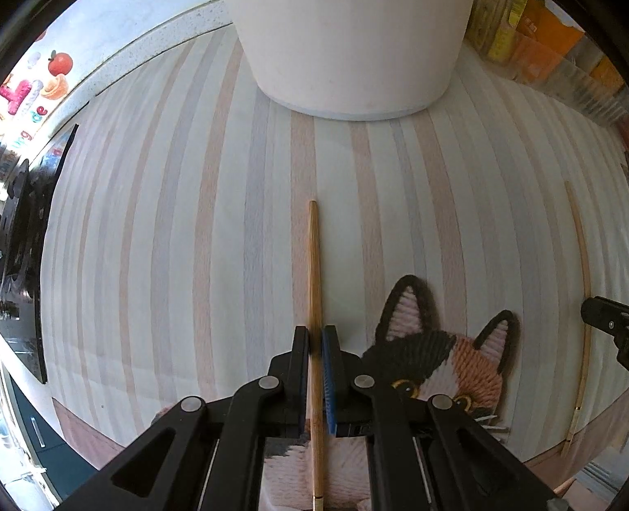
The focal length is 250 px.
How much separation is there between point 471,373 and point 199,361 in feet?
0.483

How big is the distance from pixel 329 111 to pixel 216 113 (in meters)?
0.080

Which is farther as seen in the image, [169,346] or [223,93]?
[223,93]

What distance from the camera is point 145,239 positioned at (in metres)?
0.135

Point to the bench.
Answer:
(168, 243)

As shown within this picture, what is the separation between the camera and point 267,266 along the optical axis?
124 mm

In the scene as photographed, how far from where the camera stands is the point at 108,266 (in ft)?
0.449

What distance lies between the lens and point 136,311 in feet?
0.420

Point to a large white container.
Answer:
(352, 51)

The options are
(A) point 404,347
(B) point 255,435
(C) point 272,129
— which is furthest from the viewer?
(C) point 272,129

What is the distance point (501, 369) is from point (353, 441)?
0.090m

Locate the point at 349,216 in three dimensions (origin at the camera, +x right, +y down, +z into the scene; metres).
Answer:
(0.018, -0.020, 0.126)

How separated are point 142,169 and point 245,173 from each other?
90mm

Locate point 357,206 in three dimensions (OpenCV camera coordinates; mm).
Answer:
(22, -25, 126)

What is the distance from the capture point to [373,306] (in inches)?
4.58

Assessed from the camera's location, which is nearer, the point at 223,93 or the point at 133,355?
the point at 133,355

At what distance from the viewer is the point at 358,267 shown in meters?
0.121

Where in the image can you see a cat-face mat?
[446, 357]

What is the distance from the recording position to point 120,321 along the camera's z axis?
128 mm

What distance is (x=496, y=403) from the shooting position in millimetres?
95
